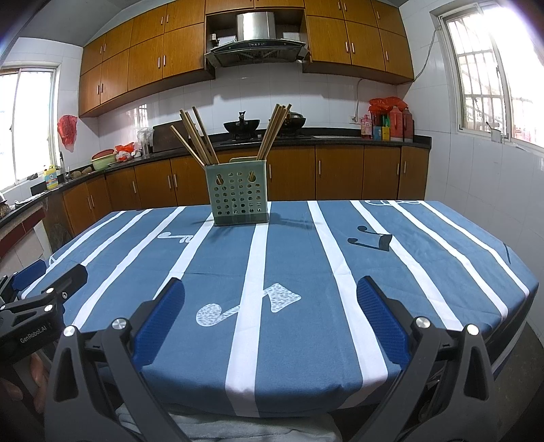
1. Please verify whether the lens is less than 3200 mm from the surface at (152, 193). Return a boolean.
true
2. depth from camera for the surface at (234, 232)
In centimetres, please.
44.8 cm
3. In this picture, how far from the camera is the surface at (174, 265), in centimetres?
33.9 cm
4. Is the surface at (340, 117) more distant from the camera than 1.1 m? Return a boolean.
true
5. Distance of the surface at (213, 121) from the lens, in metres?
1.913 m
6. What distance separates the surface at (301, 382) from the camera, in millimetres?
151 mm
